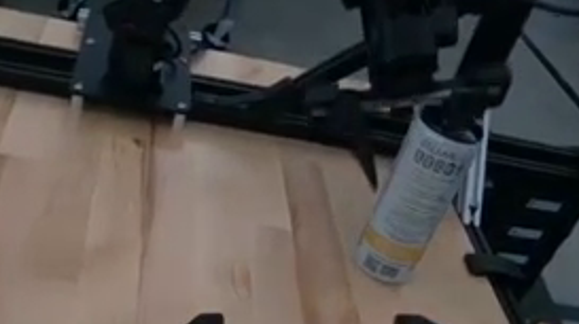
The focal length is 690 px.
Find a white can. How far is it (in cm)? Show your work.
Location: (435, 153)
Opposite edges: (386, 184), (450, 212)
Size in the image = √((450 - 386)² + (212 - 184)²) = 70 px
True size ≈ 6.1 cm
Depth = focal length · true size / size in the image = 690 · 6.1 / 70 = 60.1 cm
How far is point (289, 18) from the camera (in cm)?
337.9
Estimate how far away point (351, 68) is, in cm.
74.1
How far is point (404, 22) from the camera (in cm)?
59.6
